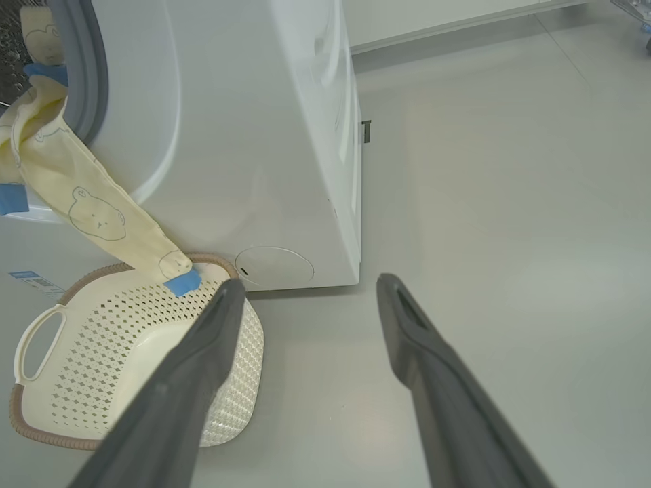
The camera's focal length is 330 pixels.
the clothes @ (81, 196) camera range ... 15.2 inches
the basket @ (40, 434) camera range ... 12.7 inches
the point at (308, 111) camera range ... 11.6 inches
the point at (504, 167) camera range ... 24.3 inches
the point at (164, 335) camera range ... 21.8 inches
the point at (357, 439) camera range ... 15.5 inches
